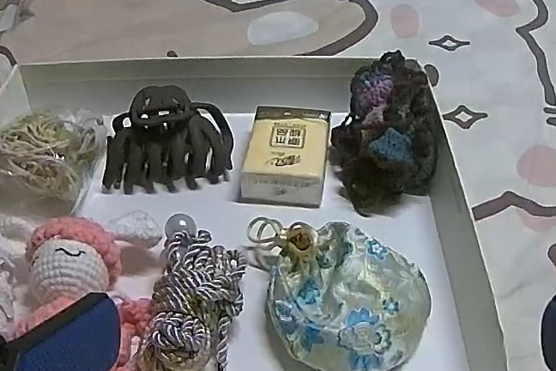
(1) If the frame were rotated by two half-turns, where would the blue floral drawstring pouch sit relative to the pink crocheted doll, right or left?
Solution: Right
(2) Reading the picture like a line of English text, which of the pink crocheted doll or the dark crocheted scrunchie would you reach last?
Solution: The dark crocheted scrunchie
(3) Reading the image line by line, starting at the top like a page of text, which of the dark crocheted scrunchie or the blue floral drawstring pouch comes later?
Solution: The blue floral drawstring pouch
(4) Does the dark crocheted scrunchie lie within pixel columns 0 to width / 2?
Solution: No
